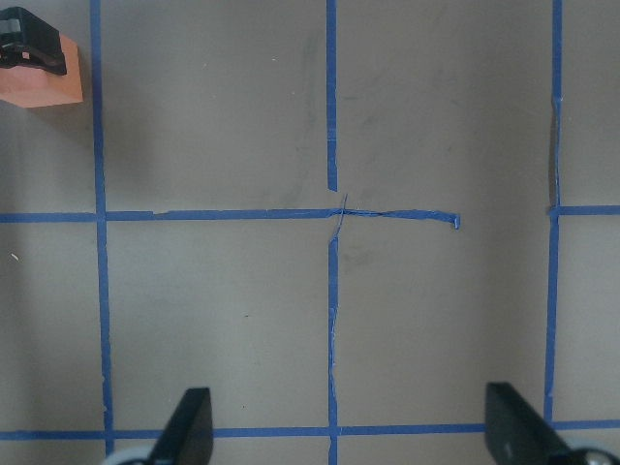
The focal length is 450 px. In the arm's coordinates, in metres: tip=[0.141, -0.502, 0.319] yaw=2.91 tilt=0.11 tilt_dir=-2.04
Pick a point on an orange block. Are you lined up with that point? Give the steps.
Orange block: at (29, 87)
Spot straight below the gripper: (318, 287)
Error right in the image ≈ -0.261 m
Error up in the image ≈ 0.196 m
Image right, in the arm's axes = (cos(yaw), sin(yaw)) = (cos(2.91), sin(2.91)) = (-0.973, 0.230)
Image up, in the arm's axes = (-sin(yaw), cos(yaw)) = (-0.230, -0.973)
Move = error right × image right + error up × image up = -0.261 × (-0.973, 0.230) + 0.196 × (-0.230, -0.973) = (0.209, -0.251) m
Target = tip + move = (0.141, -0.502) + (0.209, -0.251) = (0.350, -0.753) m
Length of the move = √(0.209² + (-0.251)²) = 0.327 m
Lined up (within 0.02 m)? 0.327 ≥ 0.02, so no
